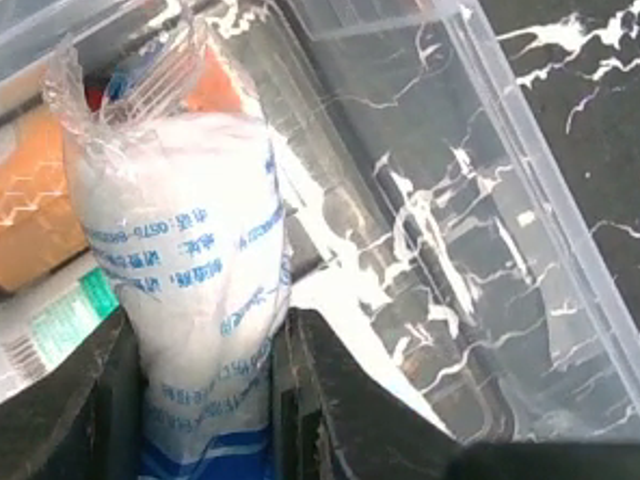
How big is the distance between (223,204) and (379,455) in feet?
0.158

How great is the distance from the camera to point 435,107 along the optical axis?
205 millimetres

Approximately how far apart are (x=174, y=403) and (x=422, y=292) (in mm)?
191

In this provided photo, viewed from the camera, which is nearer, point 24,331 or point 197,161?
point 197,161

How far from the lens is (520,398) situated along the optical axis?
32.3 cm

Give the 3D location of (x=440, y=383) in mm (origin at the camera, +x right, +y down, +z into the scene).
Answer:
(44, 53, 319)

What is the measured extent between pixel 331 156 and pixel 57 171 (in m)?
0.100

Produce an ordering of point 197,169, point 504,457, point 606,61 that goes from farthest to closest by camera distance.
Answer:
1. point 606,61
2. point 197,169
3. point 504,457

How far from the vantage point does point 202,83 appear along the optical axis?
12.7 cm

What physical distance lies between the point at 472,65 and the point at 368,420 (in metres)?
0.102

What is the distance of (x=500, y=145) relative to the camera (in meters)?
0.181

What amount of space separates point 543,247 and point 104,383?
4.71 inches

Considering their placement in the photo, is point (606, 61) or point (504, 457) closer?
point (504, 457)

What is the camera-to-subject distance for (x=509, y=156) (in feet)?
0.593

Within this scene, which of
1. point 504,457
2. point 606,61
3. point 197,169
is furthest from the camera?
point 606,61

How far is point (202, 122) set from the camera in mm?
120

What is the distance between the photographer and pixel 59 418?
89mm

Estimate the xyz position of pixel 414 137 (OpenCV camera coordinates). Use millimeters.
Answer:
(32, -36, 300)

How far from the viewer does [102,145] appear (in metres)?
0.116

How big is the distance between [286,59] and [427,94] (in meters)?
0.092

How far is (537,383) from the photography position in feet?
0.950

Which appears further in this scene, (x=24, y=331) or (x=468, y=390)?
(x=468, y=390)

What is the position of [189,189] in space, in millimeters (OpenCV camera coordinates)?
(-18, -7, 115)
